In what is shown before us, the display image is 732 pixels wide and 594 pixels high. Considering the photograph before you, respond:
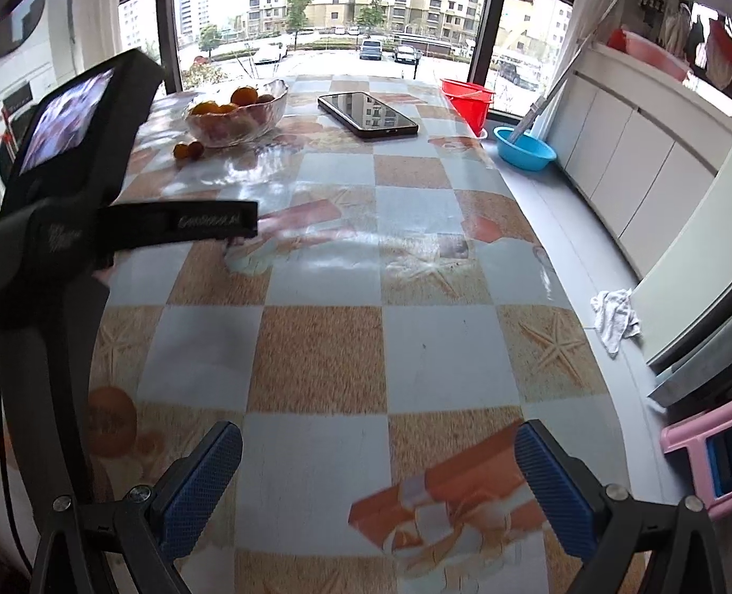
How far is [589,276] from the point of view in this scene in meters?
1.044

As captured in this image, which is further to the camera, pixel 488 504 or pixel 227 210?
pixel 227 210

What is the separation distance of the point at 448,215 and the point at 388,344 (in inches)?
4.96

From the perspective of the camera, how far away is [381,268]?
0.660 feet

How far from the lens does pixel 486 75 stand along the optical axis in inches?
57.01

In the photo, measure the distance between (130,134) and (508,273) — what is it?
0.226 metres

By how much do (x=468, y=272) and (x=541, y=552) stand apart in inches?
6.52

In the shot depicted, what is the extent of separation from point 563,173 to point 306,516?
1972mm

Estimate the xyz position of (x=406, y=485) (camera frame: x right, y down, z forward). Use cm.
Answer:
(1.7, 7.8, 11.9)

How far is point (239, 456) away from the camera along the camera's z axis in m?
0.103

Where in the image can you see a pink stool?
(730,452)

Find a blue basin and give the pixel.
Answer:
(523, 147)

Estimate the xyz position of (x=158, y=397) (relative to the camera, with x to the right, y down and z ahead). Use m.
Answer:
(-0.108, 0.049, 0.138)

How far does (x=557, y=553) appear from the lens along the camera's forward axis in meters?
0.091

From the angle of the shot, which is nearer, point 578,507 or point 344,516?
point 578,507

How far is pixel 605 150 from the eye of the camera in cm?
111.0

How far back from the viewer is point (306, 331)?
17.0 cm

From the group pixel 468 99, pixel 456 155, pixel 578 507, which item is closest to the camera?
pixel 578 507

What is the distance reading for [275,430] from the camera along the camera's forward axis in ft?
0.441

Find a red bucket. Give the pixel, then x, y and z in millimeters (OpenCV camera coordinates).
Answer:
(468,100), at (486, -986, 1344)
